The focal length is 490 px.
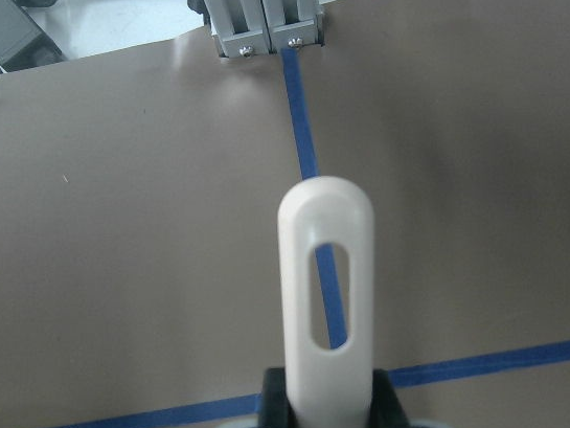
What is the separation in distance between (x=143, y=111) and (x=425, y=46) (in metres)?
0.186

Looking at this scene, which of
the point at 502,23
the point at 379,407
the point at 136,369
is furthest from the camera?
the point at 502,23

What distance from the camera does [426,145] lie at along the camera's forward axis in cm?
29.4

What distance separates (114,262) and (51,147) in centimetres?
9.2

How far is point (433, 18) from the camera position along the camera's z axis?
31.5 cm

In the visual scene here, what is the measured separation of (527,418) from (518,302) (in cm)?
6.0

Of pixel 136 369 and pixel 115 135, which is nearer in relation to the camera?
pixel 136 369

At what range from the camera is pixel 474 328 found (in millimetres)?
263

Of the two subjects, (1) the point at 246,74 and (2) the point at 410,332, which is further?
(1) the point at 246,74

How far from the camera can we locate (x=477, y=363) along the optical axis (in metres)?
0.258

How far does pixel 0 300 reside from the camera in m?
0.297

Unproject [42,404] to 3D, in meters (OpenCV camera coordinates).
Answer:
(-0.140, 0.110, 0.278)

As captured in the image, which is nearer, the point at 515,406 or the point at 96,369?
the point at 515,406

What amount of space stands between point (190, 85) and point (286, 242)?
0.221 metres

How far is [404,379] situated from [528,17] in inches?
9.35

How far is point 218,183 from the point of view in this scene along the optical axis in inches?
11.86

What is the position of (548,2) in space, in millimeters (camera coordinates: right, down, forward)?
(168, -135, 310)

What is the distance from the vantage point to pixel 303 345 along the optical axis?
0.428 ft

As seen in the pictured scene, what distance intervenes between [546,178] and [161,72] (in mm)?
249

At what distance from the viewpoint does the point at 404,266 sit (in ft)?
0.906

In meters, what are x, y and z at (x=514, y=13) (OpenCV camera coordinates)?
(0.146, -0.128, 0.311)

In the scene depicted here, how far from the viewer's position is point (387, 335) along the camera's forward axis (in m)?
0.267

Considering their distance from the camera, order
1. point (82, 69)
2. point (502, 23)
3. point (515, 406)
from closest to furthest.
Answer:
point (515, 406)
point (502, 23)
point (82, 69)
